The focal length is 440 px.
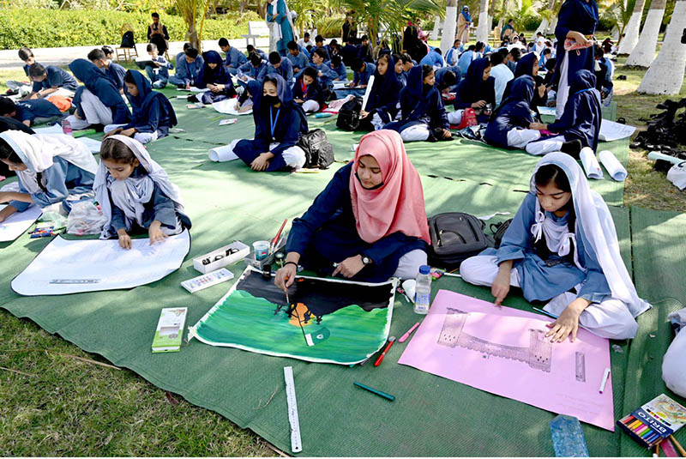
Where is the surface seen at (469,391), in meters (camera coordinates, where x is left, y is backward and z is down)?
(-0.60, -2.07, 0.77)

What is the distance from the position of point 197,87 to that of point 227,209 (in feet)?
20.8

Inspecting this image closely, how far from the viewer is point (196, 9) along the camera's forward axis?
12727 mm

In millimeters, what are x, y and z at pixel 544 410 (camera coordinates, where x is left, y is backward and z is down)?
(-903, -1959, 809)

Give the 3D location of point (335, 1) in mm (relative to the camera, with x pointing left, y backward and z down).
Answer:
(150, -9039, -4705)

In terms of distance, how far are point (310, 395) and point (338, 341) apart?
363 mm

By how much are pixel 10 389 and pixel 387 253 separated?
6.86ft

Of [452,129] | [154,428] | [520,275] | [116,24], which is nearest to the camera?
[154,428]

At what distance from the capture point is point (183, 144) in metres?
6.16

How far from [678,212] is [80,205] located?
203 inches

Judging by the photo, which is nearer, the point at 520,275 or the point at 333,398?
the point at 333,398

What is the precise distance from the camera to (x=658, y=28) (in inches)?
414

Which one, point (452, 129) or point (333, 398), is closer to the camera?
point (333, 398)

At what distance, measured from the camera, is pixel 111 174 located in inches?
127

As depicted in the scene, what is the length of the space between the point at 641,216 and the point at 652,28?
9.56m

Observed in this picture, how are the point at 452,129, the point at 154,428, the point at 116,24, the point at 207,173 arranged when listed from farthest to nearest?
the point at 116,24 → the point at 452,129 → the point at 207,173 → the point at 154,428

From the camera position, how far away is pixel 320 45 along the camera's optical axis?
13477mm

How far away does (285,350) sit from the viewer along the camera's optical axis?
7.59 feet

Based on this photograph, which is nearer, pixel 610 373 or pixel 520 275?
pixel 610 373

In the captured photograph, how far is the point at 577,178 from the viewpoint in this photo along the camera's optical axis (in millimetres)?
2295

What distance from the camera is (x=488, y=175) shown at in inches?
190

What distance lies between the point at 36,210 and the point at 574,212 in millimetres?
4374

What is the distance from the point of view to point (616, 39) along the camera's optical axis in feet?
77.0
